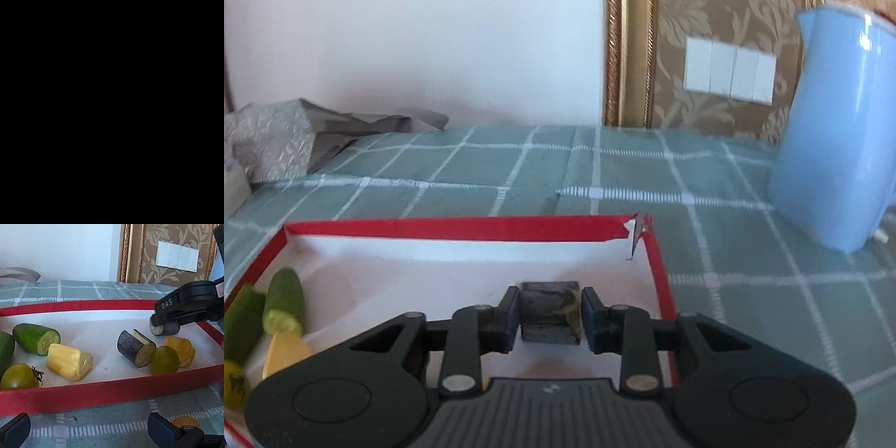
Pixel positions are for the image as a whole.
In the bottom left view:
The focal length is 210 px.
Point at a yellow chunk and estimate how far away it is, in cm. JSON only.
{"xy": [70, 362], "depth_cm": 20.4}
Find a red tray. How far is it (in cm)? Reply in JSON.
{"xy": [92, 395], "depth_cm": 17.5}
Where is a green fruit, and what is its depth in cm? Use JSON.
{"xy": [164, 360], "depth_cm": 21.2}
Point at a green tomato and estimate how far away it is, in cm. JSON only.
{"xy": [19, 377], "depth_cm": 17.2}
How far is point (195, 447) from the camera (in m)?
0.08
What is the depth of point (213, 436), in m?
0.09
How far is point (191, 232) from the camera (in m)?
0.57
